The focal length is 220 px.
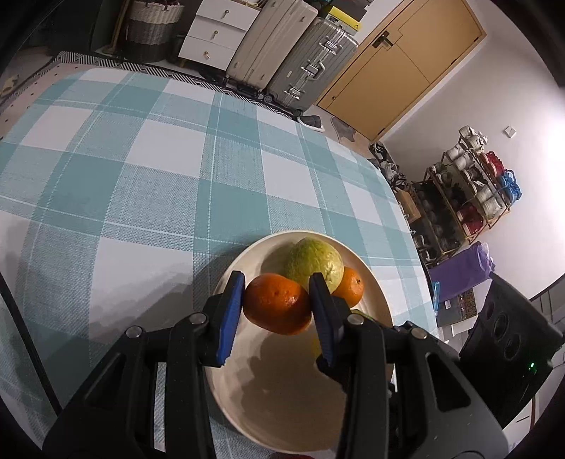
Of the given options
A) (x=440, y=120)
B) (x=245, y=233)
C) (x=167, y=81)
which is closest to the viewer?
(x=245, y=233)

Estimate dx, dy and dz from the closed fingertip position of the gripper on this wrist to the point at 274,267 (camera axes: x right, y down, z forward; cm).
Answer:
(-0.2, 0.7, 6.7)

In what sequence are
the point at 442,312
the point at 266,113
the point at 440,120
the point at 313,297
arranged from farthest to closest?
1. the point at 440,120
2. the point at 442,312
3. the point at 266,113
4. the point at 313,297

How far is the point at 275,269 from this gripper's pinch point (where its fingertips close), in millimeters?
68

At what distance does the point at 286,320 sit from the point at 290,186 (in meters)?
0.21

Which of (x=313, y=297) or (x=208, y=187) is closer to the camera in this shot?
(x=313, y=297)

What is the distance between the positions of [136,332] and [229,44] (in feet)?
5.23

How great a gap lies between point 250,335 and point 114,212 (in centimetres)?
15.4

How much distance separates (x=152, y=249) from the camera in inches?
6.04

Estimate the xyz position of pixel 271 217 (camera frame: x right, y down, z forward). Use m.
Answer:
(-0.006, -0.005, 0.240)

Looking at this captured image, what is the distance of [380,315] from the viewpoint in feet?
0.73

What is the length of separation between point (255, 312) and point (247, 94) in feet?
5.28

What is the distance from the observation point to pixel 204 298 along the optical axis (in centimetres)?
15.8

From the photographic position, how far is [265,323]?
0.11m

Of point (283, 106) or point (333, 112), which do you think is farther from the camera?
point (333, 112)

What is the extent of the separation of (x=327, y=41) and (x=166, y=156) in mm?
1462

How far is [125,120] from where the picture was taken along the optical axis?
19.1 cm

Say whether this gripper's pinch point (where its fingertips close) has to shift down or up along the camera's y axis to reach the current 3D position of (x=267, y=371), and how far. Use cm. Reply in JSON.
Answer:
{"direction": "down", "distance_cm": 8.8}

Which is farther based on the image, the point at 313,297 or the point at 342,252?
the point at 342,252

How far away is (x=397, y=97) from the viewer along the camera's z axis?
187.1 cm

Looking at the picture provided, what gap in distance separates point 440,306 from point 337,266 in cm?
190.4

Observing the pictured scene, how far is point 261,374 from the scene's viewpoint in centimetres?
14.3

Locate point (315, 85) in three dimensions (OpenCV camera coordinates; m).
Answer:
(0.280, -1.003, 1.363)

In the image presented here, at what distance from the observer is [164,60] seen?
3.709ft

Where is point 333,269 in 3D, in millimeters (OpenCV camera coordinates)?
(47, 39, 172)

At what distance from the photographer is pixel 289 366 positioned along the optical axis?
15.9cm

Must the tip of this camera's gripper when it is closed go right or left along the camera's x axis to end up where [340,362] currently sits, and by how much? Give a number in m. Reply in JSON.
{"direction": "right", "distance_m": 0.023}
